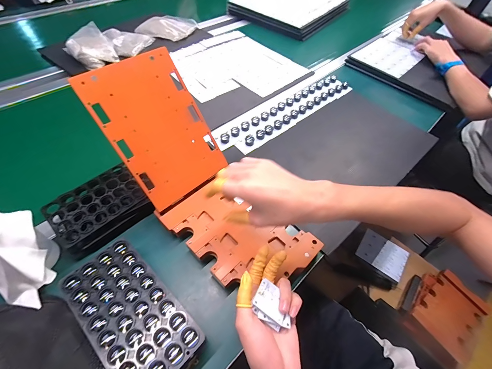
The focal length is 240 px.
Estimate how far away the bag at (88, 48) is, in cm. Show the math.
Opposite edges: (86, 24), (118, 62)
True size ≈ 15.1 cm
Size in pixels = √((118 - 86)² + (62 - 24)²) = 50 px
Depth = focal length · true size / size in pixels = 240 · 15.1 / 50 = 72.5 cm
